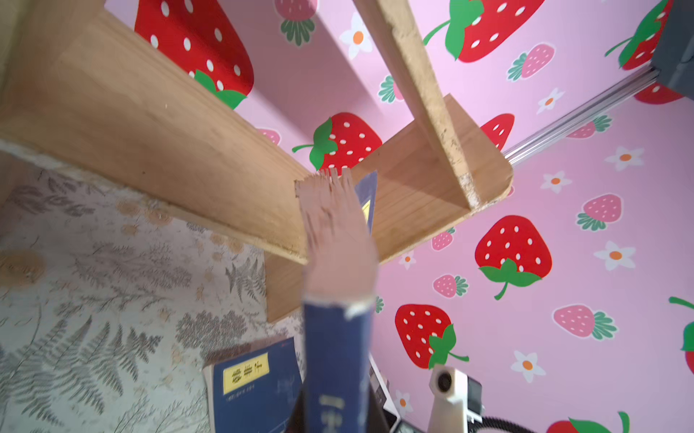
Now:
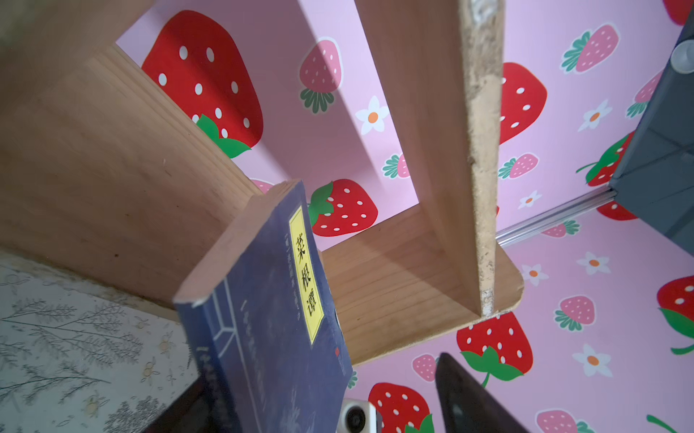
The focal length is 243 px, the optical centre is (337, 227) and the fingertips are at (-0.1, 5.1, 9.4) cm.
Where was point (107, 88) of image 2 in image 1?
[107, 48]
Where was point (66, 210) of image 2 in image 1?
[100, 140]
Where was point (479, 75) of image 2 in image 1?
out of view
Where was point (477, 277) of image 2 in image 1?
[448, 161]
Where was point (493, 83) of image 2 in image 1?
out of view
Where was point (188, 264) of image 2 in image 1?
[201, 184]
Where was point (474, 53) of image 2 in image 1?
out of view
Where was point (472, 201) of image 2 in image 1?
[408, 71]
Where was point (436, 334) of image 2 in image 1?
[431, 234]
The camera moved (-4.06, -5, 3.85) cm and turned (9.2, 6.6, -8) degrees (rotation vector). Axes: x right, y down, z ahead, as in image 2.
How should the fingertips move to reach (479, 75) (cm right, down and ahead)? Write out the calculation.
In image 1: out of view, so can't triangulate
Depth ≈ 9.1 cm
Right of the camera ≈ 5.4 cm
Down from the camera ≈ -5.4 cm
Offset = (right, down, depth) - fingertips = (5.4, -5.4, 9.1) - (-0.1, 5.1, 9.4) = (5.5, -10.5, -0.3) cm
If I closed now, would that point be between the fingertips? no
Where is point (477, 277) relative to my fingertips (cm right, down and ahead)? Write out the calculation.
In image 1: (448, 161)
Lens distortion: small, but non-square pixels can throw off triangulation
Depth ≈ 22.4 cm
Right of the camera ≈ 13.0 cm
Down from the camera ≈ 4.4 cm
Offset = (right, down, depth) - fingertips = (13.0, 4.4, 22.4) - (-0.1, 5.1, 9.4) = (13.1, -0.7, 13.0) cm
If I closed now, would that point be between the fingertips? no
